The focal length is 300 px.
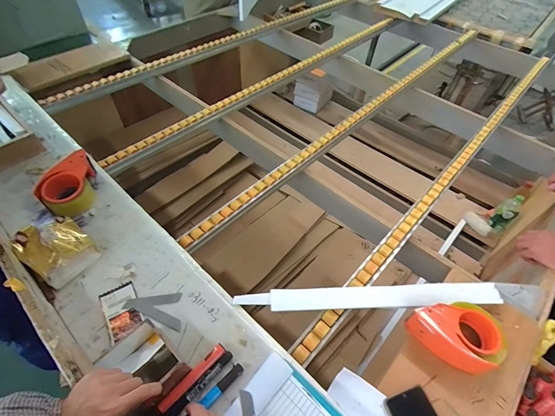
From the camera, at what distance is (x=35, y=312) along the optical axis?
48.7 centimetres

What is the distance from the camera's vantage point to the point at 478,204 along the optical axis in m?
1.624

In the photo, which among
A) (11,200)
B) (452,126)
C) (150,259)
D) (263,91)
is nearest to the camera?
(150,259)

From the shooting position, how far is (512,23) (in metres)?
1.393

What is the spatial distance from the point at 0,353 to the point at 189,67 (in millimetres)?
1522

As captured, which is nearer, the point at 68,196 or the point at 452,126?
the point at 68,196

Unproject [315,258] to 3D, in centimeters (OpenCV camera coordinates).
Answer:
(17.0, 22.3, 132.1)

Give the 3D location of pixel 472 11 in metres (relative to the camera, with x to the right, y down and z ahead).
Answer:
(0.945, -0.955, 1.448)

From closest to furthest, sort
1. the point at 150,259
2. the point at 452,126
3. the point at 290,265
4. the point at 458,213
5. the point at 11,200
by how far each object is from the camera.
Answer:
the point at 150,259, the point at 11,200, the point at 290,265, the point at 458,213, the point at 452,126

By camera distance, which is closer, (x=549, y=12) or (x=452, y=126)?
(x=549, y=12)

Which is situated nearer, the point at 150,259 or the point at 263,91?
the point at 150,259

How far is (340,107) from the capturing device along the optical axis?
6.815ft

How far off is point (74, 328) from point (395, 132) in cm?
189.6

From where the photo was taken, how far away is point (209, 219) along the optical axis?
0.743 m

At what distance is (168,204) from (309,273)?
0.745 m

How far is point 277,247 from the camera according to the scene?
3.989 feet

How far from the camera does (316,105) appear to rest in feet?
6.445

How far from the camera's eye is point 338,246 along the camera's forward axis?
1367mm

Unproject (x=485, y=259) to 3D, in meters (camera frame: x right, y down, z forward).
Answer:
(0.960, 0.239, 1.375)

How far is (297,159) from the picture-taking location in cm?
86.0

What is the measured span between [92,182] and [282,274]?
30.64 inches

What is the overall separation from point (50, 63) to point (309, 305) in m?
1.567

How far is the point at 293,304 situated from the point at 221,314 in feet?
0.450
